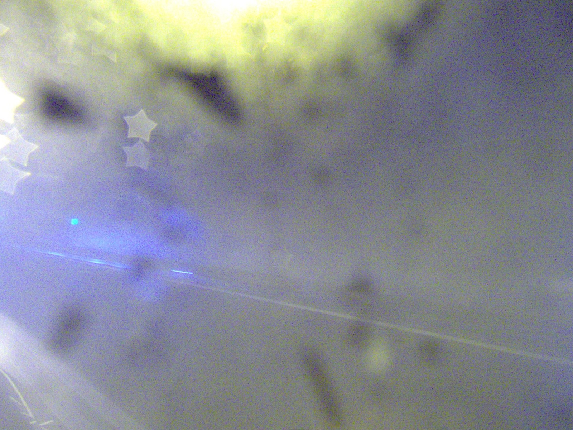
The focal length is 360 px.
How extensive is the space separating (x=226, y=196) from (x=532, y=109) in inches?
296

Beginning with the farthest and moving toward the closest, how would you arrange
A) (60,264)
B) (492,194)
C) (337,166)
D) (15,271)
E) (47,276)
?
(60,264) → (15,271) → (47,276) → (337,166) → (492,194)

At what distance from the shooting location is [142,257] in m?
13.4

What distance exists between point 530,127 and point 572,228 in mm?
1543

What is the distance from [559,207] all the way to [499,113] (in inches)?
63.7

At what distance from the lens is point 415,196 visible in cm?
645

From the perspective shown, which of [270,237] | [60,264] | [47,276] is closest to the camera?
[270,237]

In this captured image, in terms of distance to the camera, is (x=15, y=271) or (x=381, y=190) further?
(x=15, y=271)

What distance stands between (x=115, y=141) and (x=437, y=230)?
41.3 feet

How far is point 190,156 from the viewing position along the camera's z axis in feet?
37.1

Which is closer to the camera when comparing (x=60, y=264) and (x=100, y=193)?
(x=60, y=264)

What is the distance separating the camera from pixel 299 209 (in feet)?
27.4

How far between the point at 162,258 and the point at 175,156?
3425 millimetres

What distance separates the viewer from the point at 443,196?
6.11 metres

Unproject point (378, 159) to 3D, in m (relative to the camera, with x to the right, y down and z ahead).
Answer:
(1.80, -1.05, 6.91)

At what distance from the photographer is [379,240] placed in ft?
22.6

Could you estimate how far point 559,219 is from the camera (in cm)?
494

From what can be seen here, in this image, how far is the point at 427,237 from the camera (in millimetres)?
6210

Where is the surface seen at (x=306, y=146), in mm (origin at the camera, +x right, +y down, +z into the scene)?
(462, -1526, 8106)

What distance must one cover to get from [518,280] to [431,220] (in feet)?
5.29

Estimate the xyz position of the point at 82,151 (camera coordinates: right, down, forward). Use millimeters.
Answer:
(-9332, -2820, 16736)

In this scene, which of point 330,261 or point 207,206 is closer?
point 330,261

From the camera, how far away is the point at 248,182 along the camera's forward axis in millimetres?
9639
